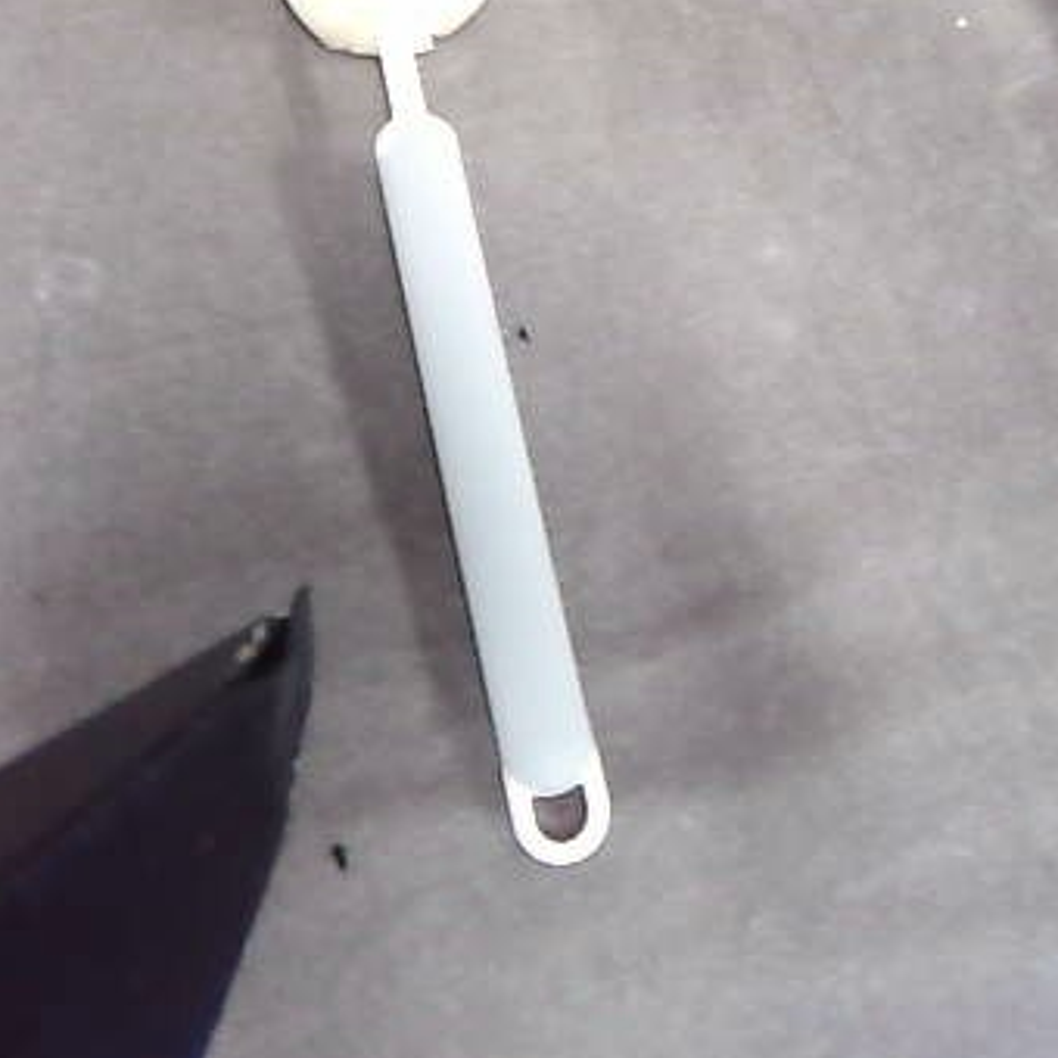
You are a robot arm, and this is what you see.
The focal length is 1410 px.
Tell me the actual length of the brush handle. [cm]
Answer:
17.3
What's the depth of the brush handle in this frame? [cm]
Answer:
28.1
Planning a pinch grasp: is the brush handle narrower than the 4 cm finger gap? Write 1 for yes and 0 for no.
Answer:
1
